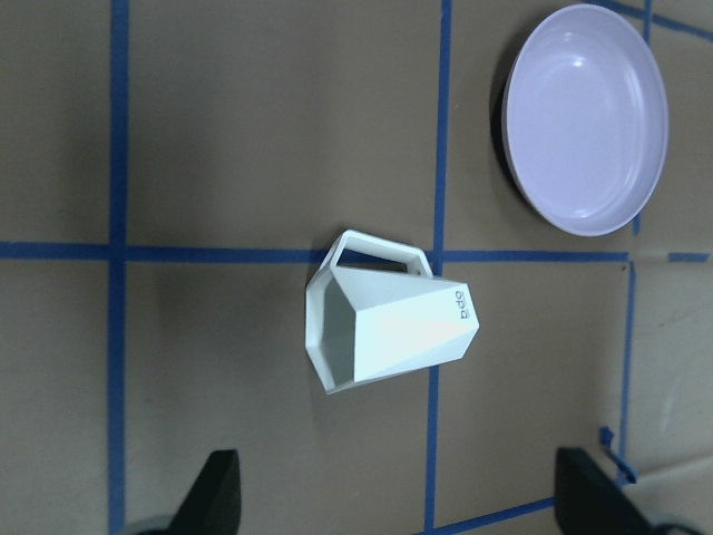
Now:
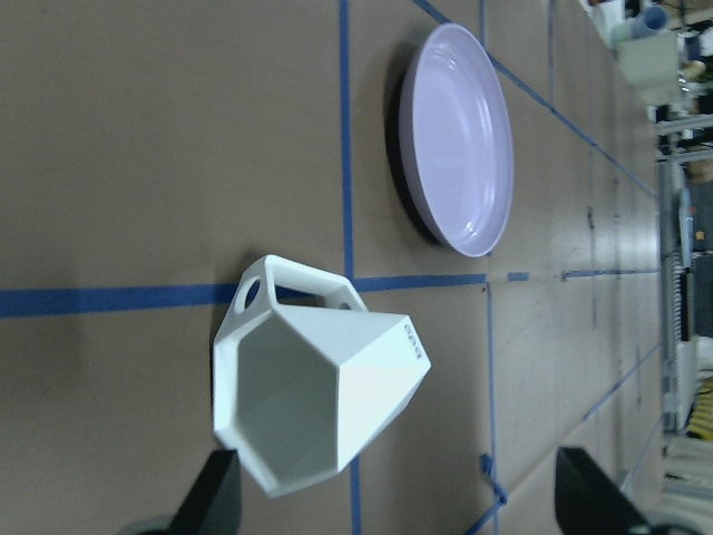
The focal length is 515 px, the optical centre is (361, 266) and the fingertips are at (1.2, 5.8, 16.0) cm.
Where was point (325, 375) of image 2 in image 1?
[351, 316]
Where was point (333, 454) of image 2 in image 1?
[353, 371]
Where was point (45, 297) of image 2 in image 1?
[187, 252]
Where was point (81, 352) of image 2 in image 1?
[217, 286]
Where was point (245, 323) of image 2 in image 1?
[319, 277]
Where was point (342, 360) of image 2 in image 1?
[362, 308]
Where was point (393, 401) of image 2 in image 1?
[425, 347]
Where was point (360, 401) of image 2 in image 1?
[378, 339]
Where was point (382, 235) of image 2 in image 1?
[480, 214]
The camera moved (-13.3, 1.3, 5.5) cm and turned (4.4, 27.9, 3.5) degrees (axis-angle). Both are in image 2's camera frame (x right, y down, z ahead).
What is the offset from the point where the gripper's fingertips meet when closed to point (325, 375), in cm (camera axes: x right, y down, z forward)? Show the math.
Match in image 1: (351, 316)
Lens distortion: small
With the camera's turn undone = (351, 316) rotated by (-4.4, -27.9, -3.5) degrees = (79, 376)
Disparity in x = 79 - 325 = -246 px
Pixels from centre = 79 - 361 = -282 px
Depth = (focal length · move right - pixels from centre · move ahead) / disparity = (515 · (-13.3) - (-282) · 5.5) / (-246) = (-6849.5 - (-1551)) / (-246) = -5298.5 / (-246) = 21.5 cm
Right of the camera = (x - centre x) · depth / focal length = (325 - 361) · 21.5 / 515 = -1.5 cm
Down from the camera = (y - centre y) · depth / focal length = (375 - 266) · 21.5 / 515 = 4.6 cm
From the fingertips = (right, down, depth) - fingertips = (-1.5, 4.6, 21.5) - (1.2, 5.8, 16.0) = (-2.7, -1.2, 5.5) cm
If I closed now, would that point be between the fingertips? no
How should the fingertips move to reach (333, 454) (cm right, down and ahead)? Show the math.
Match in image 1: (353, 371)
Lens distortion: small
With the camera's turn undone = (353, 371) rotated by (-4.4, -27.9, -3.5) degrees = (84, 440)
Disparity in x = 84 - 333 = -249 px
Pixels from centre = 84 - 361 = -277 px
Depth = (focal length · move right - pixels from centre · move ahead) / disparity = (515 · (-13.3) - (-277) · 5.5) / (-249) = (-6849.5 - (-1523.5)) / (-249) = -5326 / (-249) = 21.4 cm
Right of the camera = (x - centre x) · depth / focal length = (333 - 361) · 21.4 / 515 = -1.2 cm
Down from the camera = (y - centre y) · depth / focal length = (454 - 266) · 21.4 / 515 = 7.8 cm
From the fingertips = (right, down, depth) - fingertips = (-1.2, 7.8, 21.4) - (1.2, 5.8, 16.0) = (-2.4, 2.0, 5.4) cm
If I closed now, would that point be between the fingertips? no
